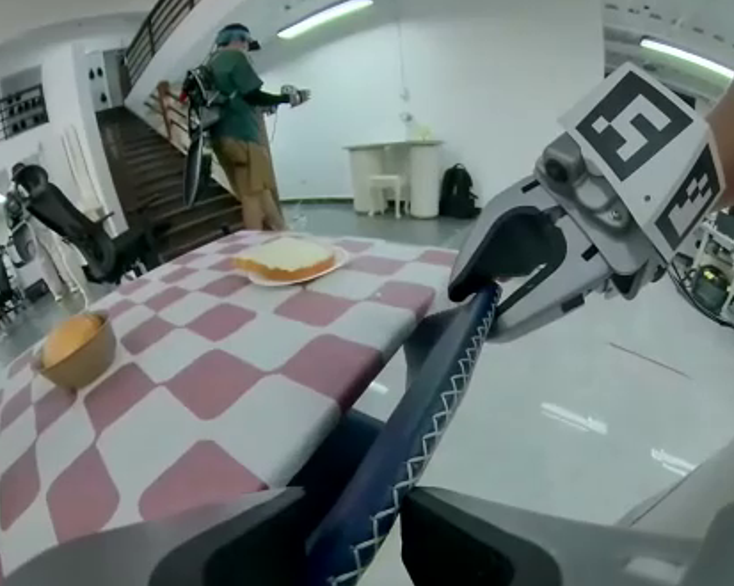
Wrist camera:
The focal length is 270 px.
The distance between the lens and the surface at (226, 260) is fifty centimetres.
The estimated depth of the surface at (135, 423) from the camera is sixteen centimetres.
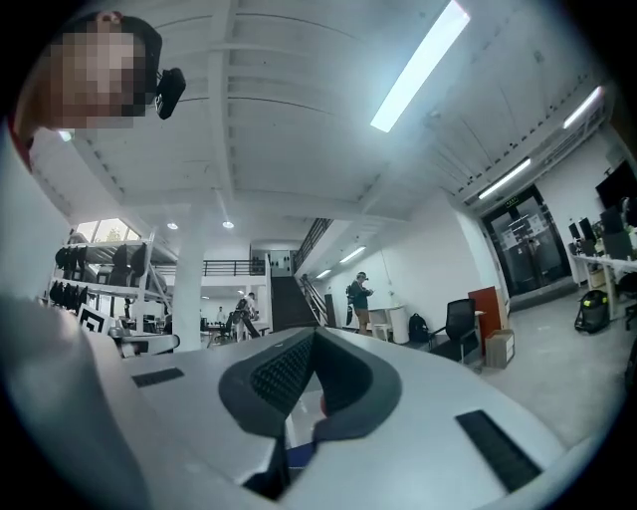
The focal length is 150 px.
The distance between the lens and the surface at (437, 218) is two hundred twenty-two centimetres.
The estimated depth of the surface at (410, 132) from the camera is one hundred twenty-five centimetres.
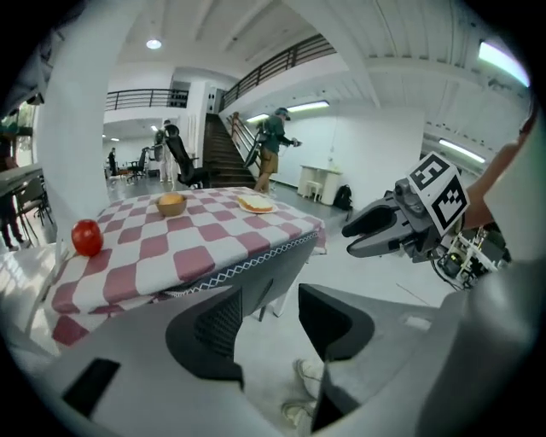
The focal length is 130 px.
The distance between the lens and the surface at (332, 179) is two hundred forty-nine centimetres.
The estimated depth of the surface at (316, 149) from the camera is two hundred ninety-seven centimetres.
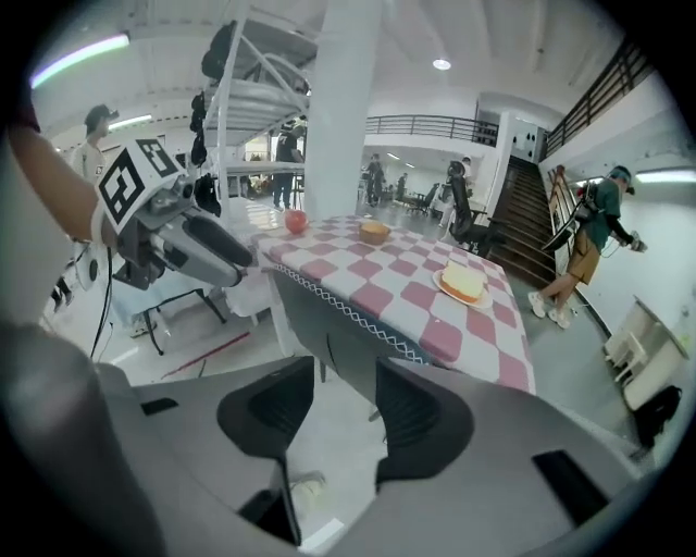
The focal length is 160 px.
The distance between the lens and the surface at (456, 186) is one hundred thirty-three centimetres.
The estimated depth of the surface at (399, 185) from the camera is four hundred seventy-four centimetres.
